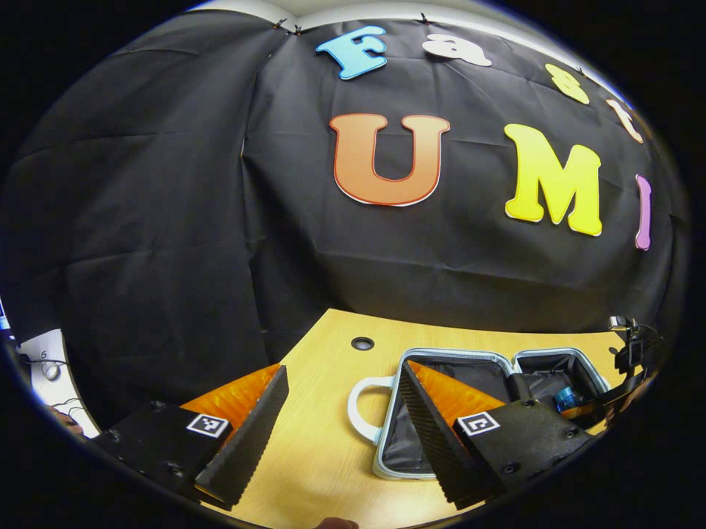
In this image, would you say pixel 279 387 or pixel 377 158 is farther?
pixel 377 158

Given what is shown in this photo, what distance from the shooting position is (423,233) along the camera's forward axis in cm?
51.1

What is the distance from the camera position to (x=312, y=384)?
0.321 m

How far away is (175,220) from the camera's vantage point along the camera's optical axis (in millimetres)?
396

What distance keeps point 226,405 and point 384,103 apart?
2.223ft

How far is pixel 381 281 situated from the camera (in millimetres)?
567

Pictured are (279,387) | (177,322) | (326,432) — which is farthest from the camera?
(177,322)

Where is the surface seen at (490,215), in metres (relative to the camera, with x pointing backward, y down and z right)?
(-0.454, -0.127, 0.314)

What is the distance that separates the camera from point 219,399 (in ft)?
0.259

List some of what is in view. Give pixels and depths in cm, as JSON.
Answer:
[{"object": "table", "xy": [321, 441], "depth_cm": 20.7}]

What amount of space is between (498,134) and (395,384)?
0.633 meters

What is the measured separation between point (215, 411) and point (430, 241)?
20.45 inches

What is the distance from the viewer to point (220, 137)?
1.395 ft

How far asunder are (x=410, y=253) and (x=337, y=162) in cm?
31.1

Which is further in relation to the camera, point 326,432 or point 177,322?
point 177,322

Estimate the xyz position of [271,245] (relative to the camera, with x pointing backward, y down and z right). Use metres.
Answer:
(-0.589, -0.059, -0.215)

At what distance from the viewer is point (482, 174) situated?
0.438 meters

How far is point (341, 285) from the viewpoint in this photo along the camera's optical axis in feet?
1.969
